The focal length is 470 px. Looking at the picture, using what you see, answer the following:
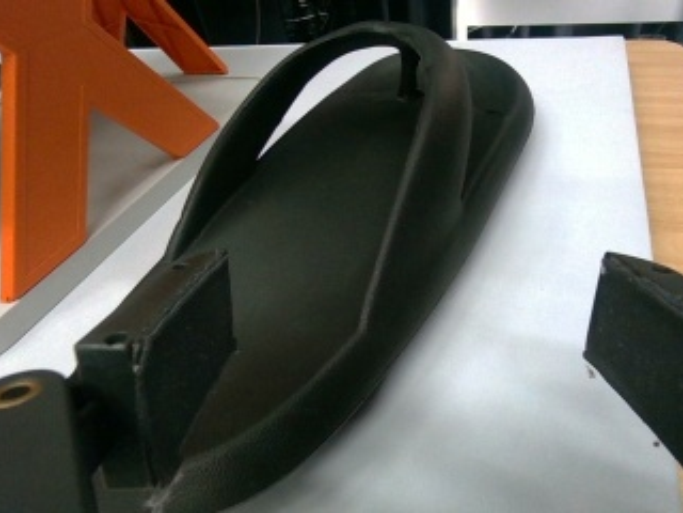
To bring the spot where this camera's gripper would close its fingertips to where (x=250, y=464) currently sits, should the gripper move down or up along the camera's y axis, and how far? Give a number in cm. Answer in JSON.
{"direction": "down", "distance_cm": 4.2}

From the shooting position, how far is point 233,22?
62.73 inches

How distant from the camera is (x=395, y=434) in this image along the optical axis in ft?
0.436

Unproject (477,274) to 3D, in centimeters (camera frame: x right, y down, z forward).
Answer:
(5.2, 0.7, 17.5)

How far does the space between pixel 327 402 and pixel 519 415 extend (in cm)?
5.7

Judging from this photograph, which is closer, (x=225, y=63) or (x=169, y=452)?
(x=169, y=452)

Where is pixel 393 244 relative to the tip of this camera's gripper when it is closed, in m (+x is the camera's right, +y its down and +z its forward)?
(0.001, -0.010, 0.026)

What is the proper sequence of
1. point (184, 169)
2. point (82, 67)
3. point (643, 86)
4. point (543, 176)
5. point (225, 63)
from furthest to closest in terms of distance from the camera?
point (225, 63) → point (643, 86) → point (184, 169) → point (543, 176) → point (82, 67)

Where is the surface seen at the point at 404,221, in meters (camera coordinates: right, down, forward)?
(0.019, -0.011, 0.141)

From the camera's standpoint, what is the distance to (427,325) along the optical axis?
0.527 ft

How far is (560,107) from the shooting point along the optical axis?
0.262 m

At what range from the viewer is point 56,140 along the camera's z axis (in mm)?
190

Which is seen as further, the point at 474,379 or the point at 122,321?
the point at 474,379

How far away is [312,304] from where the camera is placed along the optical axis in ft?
0.479

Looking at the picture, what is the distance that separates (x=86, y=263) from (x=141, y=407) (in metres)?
0.167

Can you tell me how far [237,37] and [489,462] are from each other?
5.749 ft

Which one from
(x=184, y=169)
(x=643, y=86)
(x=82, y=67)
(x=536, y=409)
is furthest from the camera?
(x=643, y=86)

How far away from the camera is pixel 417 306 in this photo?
0.141 meters

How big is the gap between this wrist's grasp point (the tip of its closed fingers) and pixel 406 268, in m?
0.029

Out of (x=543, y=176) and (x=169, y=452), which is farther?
(x=543, y=176)

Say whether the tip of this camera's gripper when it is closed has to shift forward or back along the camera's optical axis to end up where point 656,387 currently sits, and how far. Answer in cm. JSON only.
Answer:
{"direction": "back", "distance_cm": 3.6}

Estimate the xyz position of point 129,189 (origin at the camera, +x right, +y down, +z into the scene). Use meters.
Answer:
(-0.108, -0.035, 0.243)

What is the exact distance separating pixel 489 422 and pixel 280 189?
12.1 cm

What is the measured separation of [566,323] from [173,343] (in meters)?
0.130

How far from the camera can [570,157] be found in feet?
0.737

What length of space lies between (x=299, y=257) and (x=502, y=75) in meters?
0.166

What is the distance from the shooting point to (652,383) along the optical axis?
0.077m
